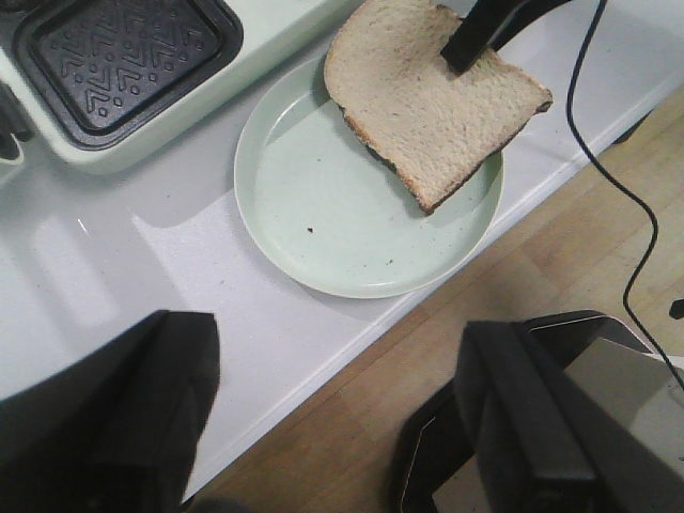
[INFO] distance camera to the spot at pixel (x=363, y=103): 37 centimeters
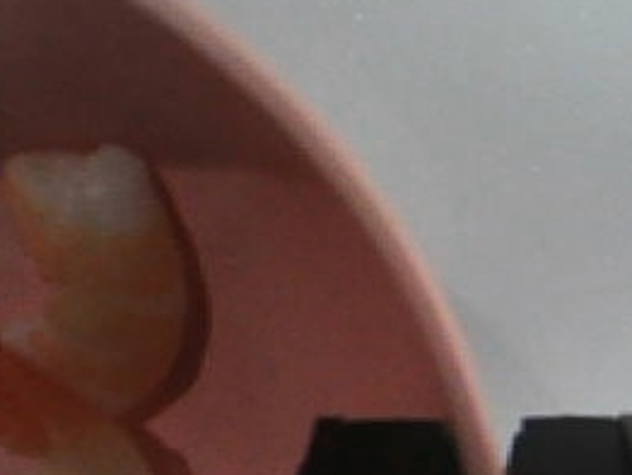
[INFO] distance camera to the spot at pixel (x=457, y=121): 16 centimeters
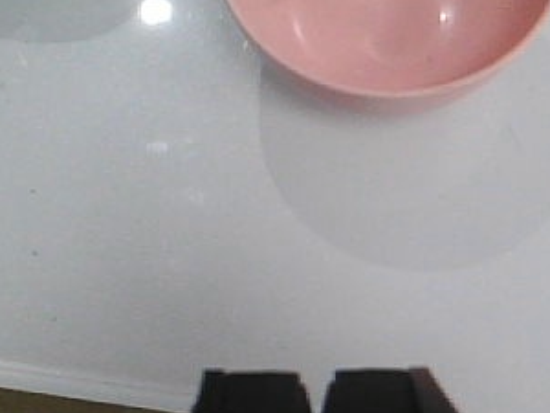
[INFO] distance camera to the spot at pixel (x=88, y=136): 39 centimeters
